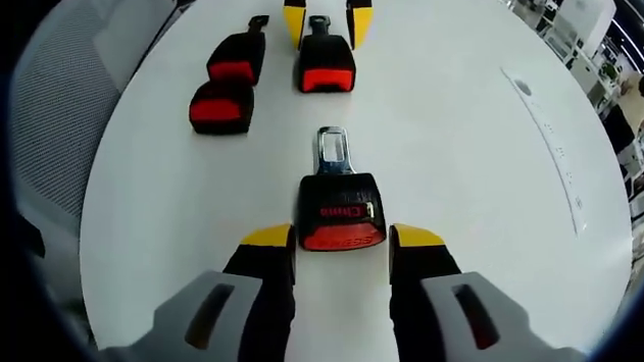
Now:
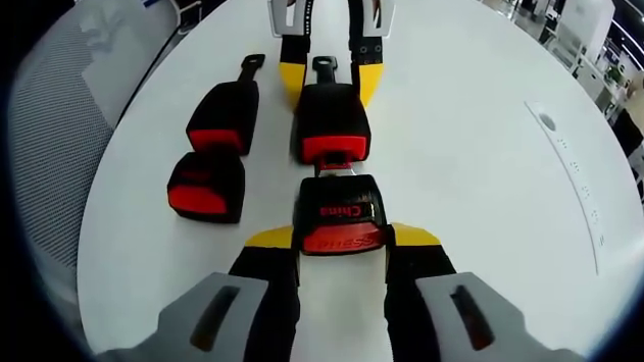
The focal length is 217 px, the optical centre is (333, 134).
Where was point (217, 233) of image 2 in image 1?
[228, 143]
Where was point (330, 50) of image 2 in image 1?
[324, 11]
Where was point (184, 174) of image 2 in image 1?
[205, 93]
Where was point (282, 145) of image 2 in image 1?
[285, 79]
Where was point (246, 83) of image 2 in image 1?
[255, 33]
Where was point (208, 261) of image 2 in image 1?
[218, 166]
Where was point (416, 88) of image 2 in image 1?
[399, 43]
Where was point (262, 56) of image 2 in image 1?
[267, 17]
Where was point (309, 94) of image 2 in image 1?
[307, 41]
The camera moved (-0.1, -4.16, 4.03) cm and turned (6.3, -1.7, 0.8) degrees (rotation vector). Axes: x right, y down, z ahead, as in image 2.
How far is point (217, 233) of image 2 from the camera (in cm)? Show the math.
In image 1: (228, 143)
Lens distortion: too large to triangulate
Estimated depth ≈ 12.0 cm
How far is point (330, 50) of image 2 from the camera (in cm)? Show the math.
In image 1: (324, 11)
Lens distortion: too large to triangulate
Estimated depth ≈ 28.0 cm
